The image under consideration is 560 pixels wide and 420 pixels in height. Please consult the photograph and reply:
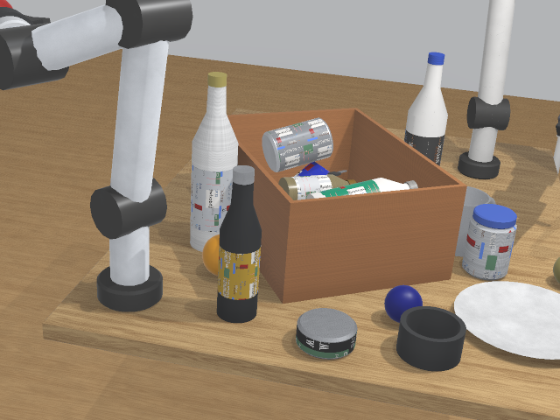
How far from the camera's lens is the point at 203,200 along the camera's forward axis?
132.5 centimetres

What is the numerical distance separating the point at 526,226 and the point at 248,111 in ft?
2.700

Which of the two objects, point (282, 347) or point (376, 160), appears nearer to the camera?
point (282, 347)

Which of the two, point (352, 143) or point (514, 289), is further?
point (352, 143)

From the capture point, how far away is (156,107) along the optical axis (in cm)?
106.1

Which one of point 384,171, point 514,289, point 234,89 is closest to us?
point 514,289

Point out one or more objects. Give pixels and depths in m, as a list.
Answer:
- can [325,333]: 1.100 m
- ball [401,301]: 1.171 m

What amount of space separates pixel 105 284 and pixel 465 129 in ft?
13.294

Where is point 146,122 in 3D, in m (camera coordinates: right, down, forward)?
(-0.177, -0.115, 1.063)

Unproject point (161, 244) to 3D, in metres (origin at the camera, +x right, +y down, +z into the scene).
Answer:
(-0.204, 0.060, 1.380)

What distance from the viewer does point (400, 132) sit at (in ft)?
6.578

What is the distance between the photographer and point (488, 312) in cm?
123.8

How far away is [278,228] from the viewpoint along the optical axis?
47.82 inches

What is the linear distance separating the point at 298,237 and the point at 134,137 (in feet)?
0.942

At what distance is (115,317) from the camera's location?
1.166m

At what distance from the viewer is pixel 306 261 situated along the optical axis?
1.212 m

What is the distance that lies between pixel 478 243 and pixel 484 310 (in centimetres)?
12.5

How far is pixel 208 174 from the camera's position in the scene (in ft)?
4.276
